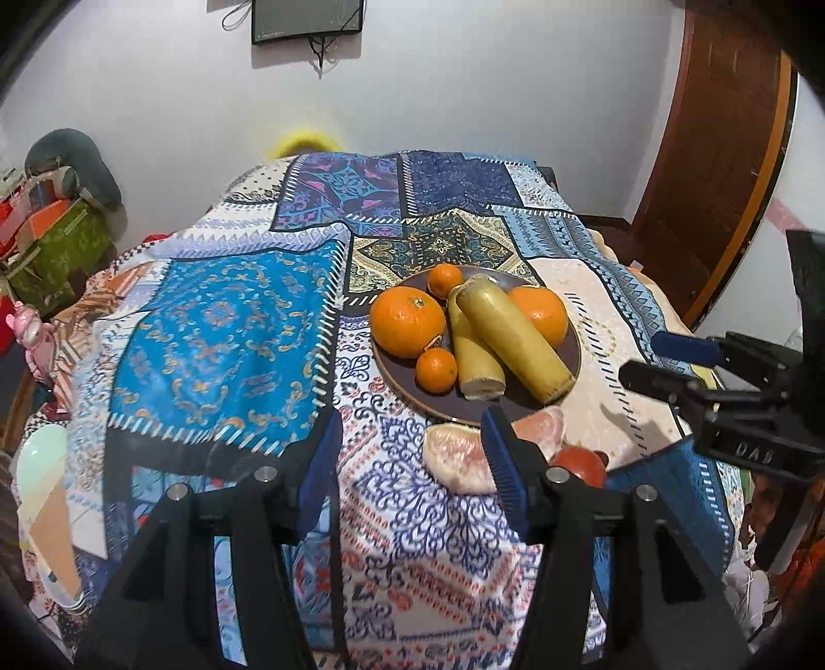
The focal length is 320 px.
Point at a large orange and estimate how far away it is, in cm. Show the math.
Location: (408, 322)
Edges: (376, 341), (435, 301)
Size in the image = √((435 − 376)² + (341 − 301)²) = 71 px
Actual size ≈ 5.7 cm
Depth = focal length × actual size / size in the image = 320 × 5.7 / 71 = 25.7 cm
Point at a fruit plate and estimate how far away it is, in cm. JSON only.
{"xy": [516, 401], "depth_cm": 24.0}
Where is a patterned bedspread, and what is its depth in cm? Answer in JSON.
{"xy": [242, 331], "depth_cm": 25.5}
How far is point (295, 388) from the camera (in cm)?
24.3
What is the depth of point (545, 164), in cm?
139.3
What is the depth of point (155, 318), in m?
0.232
